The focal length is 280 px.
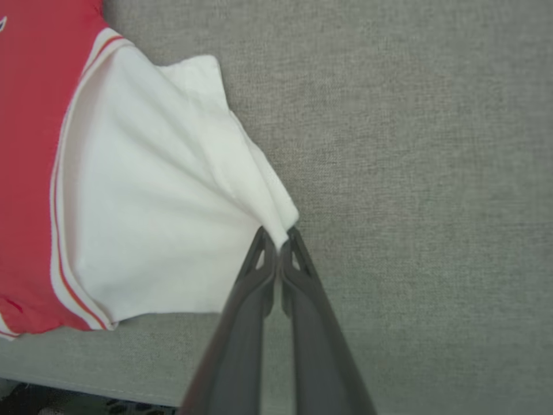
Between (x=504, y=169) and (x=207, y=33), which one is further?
(x=207, y=33)

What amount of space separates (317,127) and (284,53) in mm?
41

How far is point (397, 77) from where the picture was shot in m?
0.133

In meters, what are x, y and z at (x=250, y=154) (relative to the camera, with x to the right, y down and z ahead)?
(-0.011, -0.022, 0.117)

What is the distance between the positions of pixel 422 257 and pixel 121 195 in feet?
0.463

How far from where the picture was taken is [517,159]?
12.3cm

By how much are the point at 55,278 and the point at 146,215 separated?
2.26 inches

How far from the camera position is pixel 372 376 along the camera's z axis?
0.427 ft

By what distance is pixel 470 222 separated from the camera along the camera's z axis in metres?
0.124

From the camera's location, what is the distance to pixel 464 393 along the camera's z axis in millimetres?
125

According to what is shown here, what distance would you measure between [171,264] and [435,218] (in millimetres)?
122

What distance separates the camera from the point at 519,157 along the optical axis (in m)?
0.123

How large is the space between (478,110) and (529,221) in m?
0.053

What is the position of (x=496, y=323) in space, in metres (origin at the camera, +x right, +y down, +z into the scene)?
(0.095, 0.050, 0.122)

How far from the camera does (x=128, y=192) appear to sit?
13.0cm

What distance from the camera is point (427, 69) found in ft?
0.431

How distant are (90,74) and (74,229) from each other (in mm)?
76

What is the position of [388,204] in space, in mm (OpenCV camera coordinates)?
(51, -1, 129)

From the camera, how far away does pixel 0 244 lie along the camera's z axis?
0.450ft
